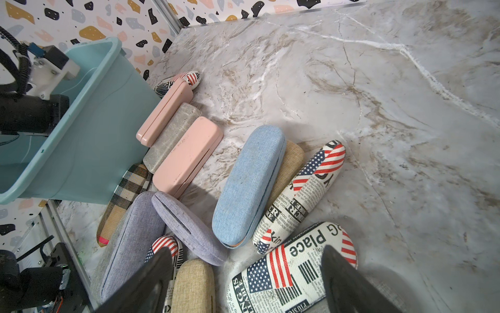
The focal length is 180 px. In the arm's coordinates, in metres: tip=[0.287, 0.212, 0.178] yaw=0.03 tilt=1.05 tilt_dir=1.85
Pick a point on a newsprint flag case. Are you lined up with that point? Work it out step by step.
Newsprint flag case: pixel (286, 273)
Where the gripper would land if lowered vertically: (291, 261)
Error right in the image: about -0.008 m
Error up in the image: about -0.011 m
Image right, in the arm's axes = (cos(yaw), sin(yaw)) = (cos(0.03), sin(0.03)) = (1.000, 0.030)
Image up, in the arm's axes = (-sin(yaw), cos(yaw)) = (-0.030, 1.000)
Move = error right * image right + error up * image up = -0.008 * (1.000, 0.030) + (-0.011) * (-0.030, 1.000) = (-0.008, -0.011) m
New position = tip + move = (0.287, 0.212) + (-0.008, -0.011) = (0.279, 0.201) m
Distance to move = sqrt((-0.008)^2 + (-0.011)^2) = 0.014 m
Lined up (within 0.02 m)? 0.014 < 0.02, so yes
